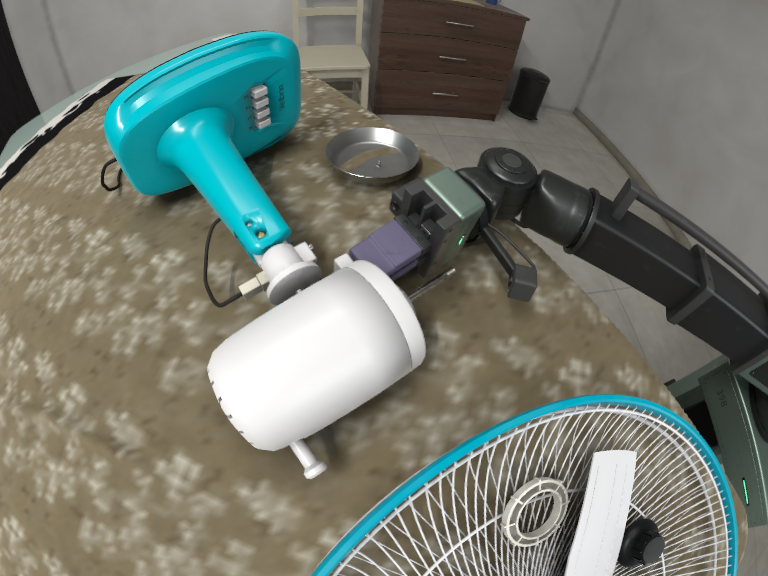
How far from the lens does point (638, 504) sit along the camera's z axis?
0.761 feet

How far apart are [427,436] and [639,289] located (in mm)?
298

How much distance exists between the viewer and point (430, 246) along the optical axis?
293 mm

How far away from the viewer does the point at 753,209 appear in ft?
3.40

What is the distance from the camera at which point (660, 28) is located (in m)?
1.27

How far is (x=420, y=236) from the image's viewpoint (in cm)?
29.3

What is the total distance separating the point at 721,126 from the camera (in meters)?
1.12

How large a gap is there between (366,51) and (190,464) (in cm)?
249.4

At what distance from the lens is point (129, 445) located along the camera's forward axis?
0.23 metres

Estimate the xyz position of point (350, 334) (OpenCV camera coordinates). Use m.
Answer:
(-0.022, 0.030, 0.217)

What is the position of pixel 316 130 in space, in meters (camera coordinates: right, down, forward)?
(-0.115, -0.267, 0.522)

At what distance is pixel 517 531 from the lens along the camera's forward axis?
0.631 ft

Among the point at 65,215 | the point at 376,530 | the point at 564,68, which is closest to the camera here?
the point at 376,530

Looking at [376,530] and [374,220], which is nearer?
[376,530]

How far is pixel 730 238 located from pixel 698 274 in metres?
1.99

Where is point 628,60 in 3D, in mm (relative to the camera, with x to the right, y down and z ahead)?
(1892, -1760, 1690)

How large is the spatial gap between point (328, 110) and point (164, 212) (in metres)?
0.35

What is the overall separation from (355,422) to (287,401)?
3.83 inches

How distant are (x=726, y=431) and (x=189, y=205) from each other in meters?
0.99

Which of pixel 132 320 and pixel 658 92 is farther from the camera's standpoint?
pixel 658 92

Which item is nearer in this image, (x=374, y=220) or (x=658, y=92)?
(x=374, y=220)

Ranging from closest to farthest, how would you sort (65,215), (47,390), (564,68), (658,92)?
(47,390), (65,215), (658,92), (564,68)

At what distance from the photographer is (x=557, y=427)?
283 millimetres
